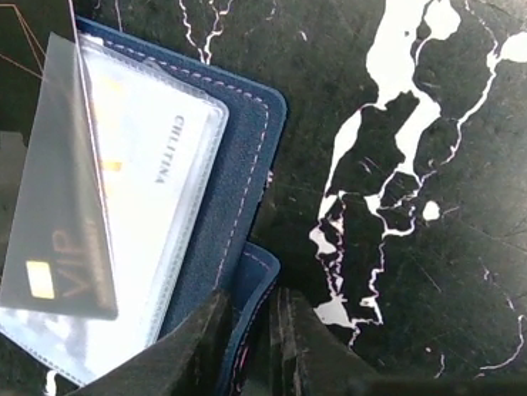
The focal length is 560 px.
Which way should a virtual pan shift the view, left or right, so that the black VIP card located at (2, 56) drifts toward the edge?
Right
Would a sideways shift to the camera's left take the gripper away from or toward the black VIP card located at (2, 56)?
Toward
